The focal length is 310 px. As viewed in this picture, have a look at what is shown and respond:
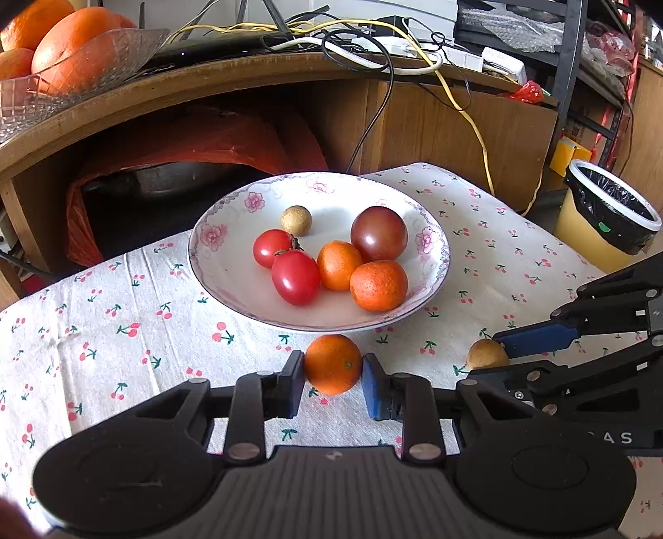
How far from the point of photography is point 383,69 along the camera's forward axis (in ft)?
0.79

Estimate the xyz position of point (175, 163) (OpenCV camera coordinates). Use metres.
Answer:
(-0.176, -0.138, 0.292)

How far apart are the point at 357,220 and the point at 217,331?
11.8 centimetres

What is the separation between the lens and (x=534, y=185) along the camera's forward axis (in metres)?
0.53

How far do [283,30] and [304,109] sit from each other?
17.3 cm

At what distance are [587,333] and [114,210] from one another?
0.44 metres

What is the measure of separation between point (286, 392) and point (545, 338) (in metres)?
0.14

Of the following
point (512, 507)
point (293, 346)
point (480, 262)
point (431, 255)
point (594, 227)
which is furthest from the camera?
point (594, 227)

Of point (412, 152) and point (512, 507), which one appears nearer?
point (512, 507)

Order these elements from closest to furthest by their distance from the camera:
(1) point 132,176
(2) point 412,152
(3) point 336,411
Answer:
1. (3) point 336,411
2. (1) point 132,176
3. (2) point 412,152

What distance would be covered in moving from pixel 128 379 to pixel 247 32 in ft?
1.48

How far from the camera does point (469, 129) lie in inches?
14.57

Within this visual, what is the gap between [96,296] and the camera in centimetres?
18.5

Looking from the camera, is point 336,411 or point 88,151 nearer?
point 336,411

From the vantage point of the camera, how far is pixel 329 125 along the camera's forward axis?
0.43 metres

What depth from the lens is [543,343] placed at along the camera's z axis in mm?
145

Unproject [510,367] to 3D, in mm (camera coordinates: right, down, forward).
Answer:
(89, 41, 134)

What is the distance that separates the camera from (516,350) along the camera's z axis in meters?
0.16

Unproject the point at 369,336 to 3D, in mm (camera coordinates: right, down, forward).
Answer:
(22, 31, 188)

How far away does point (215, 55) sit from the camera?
25.8 cm

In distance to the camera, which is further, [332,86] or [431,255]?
[332,86]

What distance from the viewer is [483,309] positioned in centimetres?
20.6

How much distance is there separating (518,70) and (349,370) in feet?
2.24
